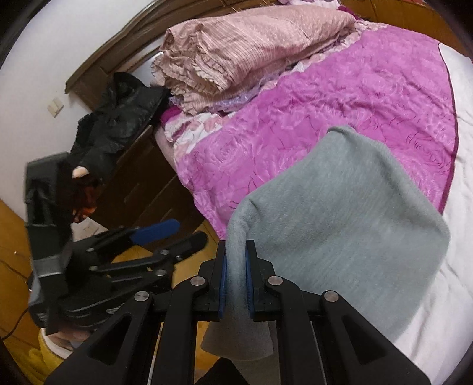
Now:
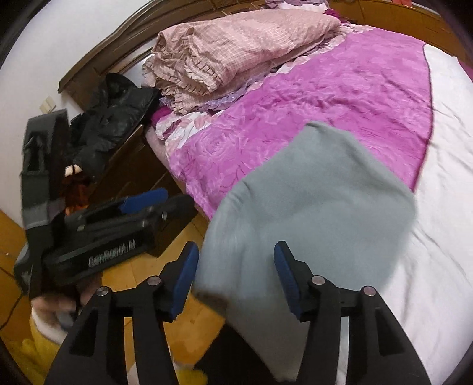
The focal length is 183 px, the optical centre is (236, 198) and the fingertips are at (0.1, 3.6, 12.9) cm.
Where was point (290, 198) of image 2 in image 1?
[306, 220]
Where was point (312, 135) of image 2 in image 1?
[338, 144]
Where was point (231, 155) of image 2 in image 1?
[243, 164]
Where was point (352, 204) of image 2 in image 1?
[377, 231]
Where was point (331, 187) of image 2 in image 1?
[356, 208]
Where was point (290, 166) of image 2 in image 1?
[309, 180]
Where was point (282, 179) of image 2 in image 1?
[299, 196]
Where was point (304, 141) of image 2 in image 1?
[328, 150]
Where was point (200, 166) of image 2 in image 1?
[209, 176]
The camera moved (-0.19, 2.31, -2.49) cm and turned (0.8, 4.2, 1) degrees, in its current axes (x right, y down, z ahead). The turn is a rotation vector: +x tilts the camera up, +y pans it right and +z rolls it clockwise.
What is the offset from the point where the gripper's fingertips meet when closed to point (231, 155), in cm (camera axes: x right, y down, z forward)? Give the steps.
Same point in image 1: (243, 164)
Lens distortion: small
Without the rotation = (243, 164) rotated by (-0.8, -4.2, -1) degrees = (229, 167)
Shift in y = 167 - 155 = 12 px
Pixels from centre = 167 - 198 = -31 px
Depth = (focal length × move down - pixels from centre × move ahead) / shift = (183 × 2.31 - (-31) × (-2.49)) / 12 = (422.73 - 77.19) / 12 = 345.54 / 12 = 28.8 cm
Right of the camera ≈ -0.8 cm
Down from the camera ≈ -7.0 cm
Offset = (right, down, depth) - fingertips = (-0.8, -7.0, 28.8) - (0.1, 3.6, 12.9) = (-0.9, -10.6, 15.9) cm
Is that point where the fingertips would close? no
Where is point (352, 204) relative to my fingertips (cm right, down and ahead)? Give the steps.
Same point in image 1: (377, 231)
Lens distortion: too large to triangulate
Estimated depth ≈ 12.6 cm
Right of the camera ≈ 9.4 cm
Down from the camera ≈ 0.5 cm
Offset = (right, down, depth) - fingertips = (9.4, 0.5, 12.6) - (0.1, 3.6, 12.9) = (9.3, -3.1, -0.3) cm
Is that point where the fingertips would close? no
